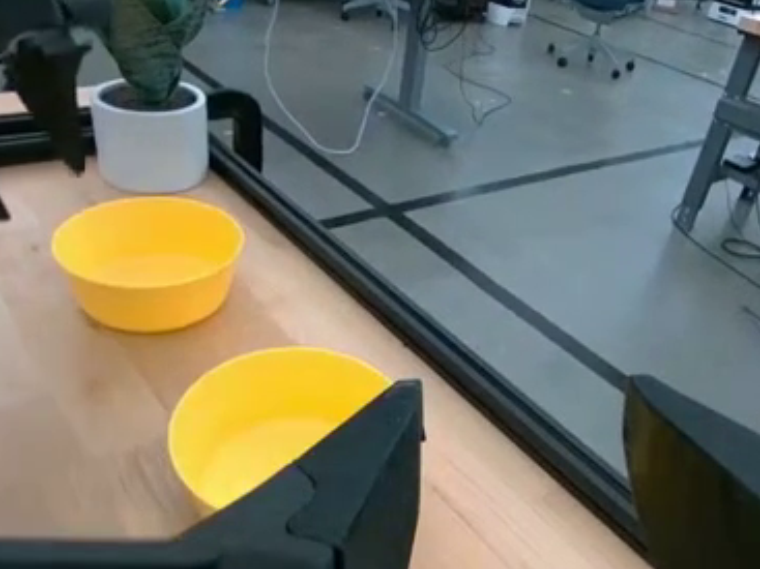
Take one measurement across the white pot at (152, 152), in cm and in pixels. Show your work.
True size ≈ 9.1 cm
Edge pixels: (97, 138), (206, 134)
Size in pixels = √((206 − 97)² + (138 − 134)²) = 109 px
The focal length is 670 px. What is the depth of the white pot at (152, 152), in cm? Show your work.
Distance = focal length × true size ÷ size in pixels = 670 × 9.1 ÷ 109 = 55.9 cm
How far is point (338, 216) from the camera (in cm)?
251.9
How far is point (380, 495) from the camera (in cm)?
7.3
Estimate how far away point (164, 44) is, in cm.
55.0
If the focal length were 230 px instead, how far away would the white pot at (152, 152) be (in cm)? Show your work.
Distance = focal length × true size ÷ size in pixels = 230 × 9.1 ÷ 109 = 19.2 cm
